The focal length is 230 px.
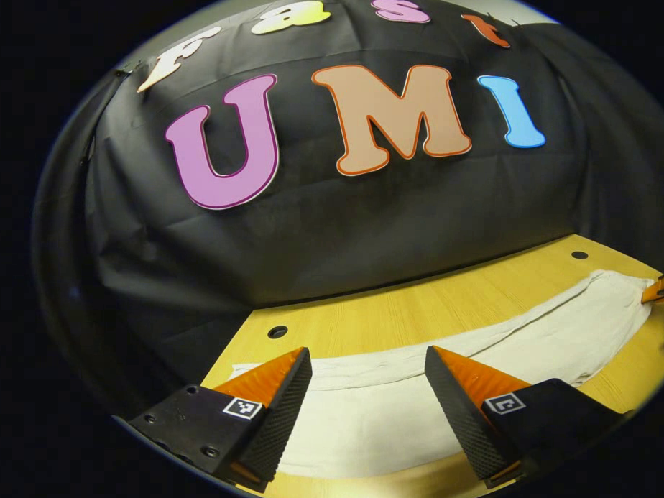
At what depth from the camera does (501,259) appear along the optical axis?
0.492 m

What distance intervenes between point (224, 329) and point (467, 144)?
85.4cm

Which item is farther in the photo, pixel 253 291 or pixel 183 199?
pixel 253 291

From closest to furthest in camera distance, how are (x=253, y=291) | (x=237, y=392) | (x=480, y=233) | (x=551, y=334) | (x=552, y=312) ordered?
(x=237, y=392)
(x=551, y=334)
(x=552, y=312)
(x=480, y=233)
(x=253, y=291)

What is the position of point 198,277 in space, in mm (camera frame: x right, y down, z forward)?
(-358, 83, 536)

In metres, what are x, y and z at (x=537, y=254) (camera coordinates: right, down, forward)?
(0.549, 0.013, 0.440)

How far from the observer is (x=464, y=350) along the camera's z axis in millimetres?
271

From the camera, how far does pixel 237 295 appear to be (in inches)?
22.61

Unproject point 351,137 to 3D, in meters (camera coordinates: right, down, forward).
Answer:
(0.030, -0.243, 0.395)

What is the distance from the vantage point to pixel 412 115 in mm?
378

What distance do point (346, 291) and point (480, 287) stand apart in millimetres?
321

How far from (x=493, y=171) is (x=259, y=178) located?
1.693 feet

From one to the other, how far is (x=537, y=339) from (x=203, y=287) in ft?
2.428

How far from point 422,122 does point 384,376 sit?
1.757 feet

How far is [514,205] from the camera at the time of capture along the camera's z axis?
0.433 m

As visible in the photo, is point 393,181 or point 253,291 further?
point 253,291

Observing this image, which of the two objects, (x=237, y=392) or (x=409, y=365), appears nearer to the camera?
(x=237, y=392)

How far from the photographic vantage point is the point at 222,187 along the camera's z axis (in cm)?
42.9

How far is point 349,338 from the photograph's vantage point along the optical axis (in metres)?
0.409

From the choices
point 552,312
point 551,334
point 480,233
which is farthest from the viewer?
point 480,233

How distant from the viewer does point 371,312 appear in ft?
1.563

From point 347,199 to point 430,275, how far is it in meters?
0.302

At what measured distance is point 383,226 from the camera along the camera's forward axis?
0.474m
